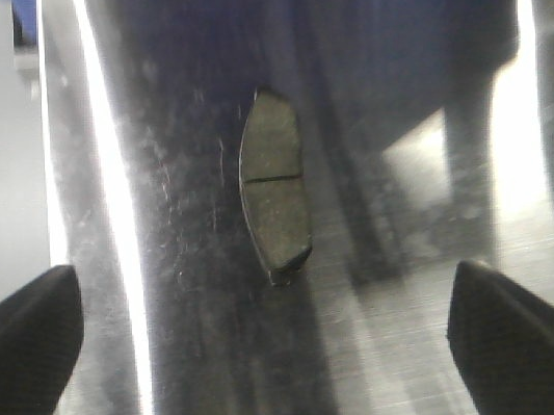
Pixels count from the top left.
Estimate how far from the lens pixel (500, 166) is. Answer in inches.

About 12.1in from the camera.

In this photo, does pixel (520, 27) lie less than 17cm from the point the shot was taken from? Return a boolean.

false

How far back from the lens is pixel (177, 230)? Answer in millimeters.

Roughly 285mm.

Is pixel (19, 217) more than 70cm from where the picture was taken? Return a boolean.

true

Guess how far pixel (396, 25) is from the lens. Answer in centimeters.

33.3cm.

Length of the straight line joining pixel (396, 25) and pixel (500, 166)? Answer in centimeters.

My estimate is 11.3cm.

